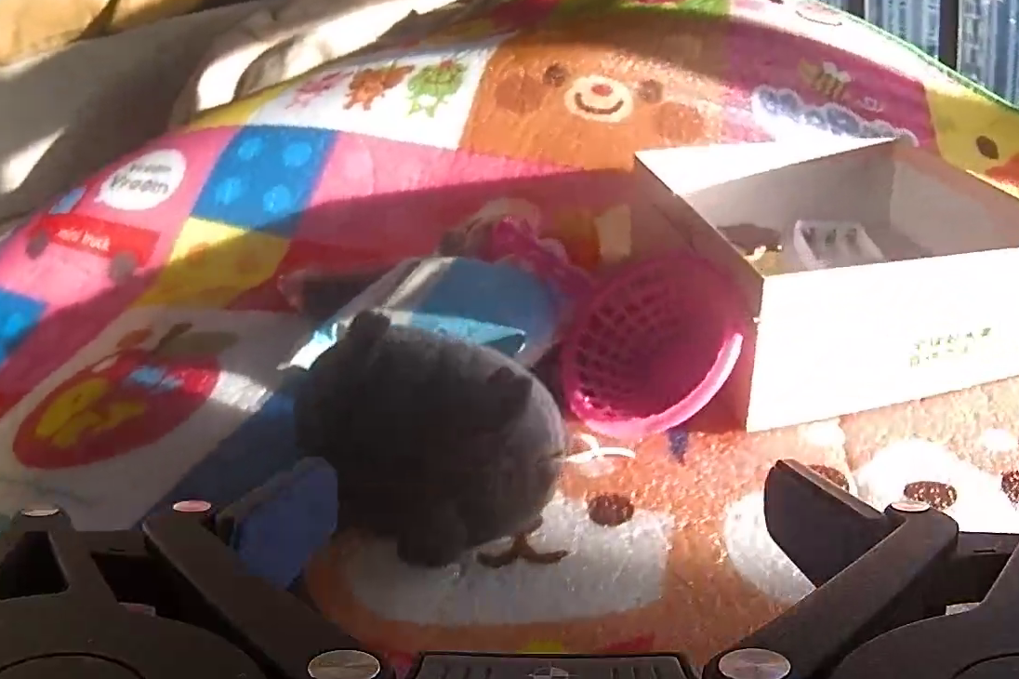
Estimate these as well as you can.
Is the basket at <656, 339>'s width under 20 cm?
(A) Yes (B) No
A
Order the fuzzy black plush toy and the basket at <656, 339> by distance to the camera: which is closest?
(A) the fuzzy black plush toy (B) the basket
A
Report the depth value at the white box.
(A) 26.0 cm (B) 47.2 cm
A
